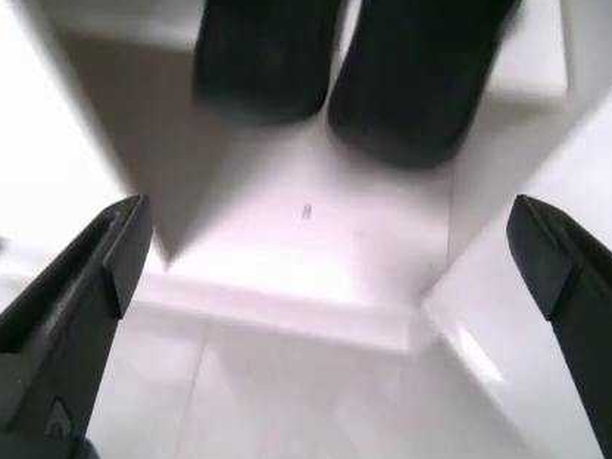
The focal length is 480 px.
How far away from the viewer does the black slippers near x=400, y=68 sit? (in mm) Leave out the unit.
271
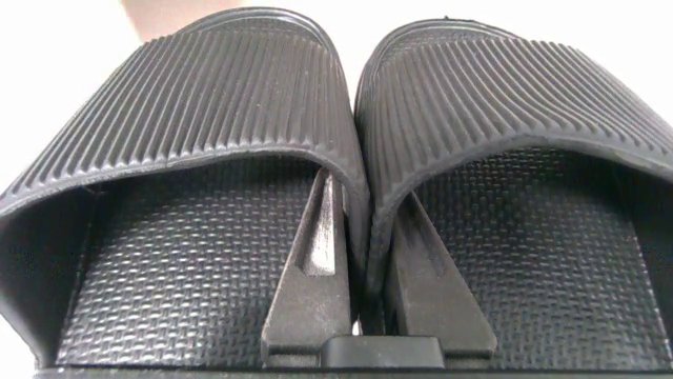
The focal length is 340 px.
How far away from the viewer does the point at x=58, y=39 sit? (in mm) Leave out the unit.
246
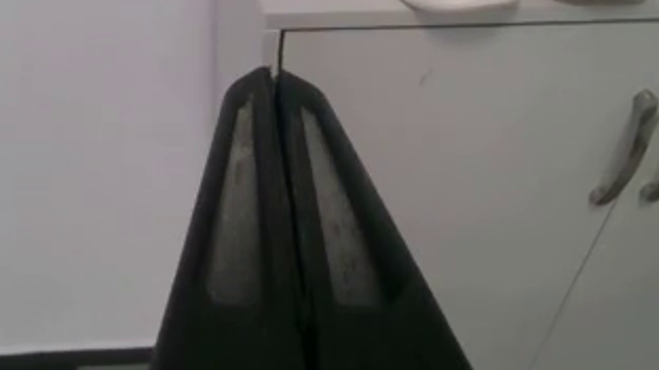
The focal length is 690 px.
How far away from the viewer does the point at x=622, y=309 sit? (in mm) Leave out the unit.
689
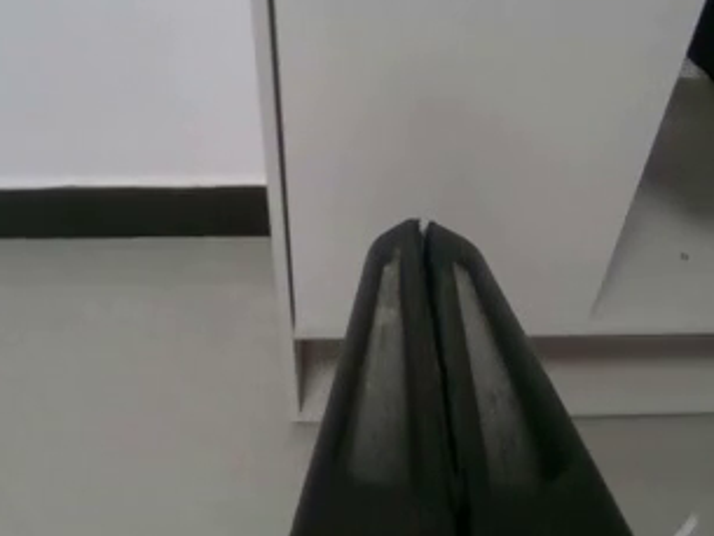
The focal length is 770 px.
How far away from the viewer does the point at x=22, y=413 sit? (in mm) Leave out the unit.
794
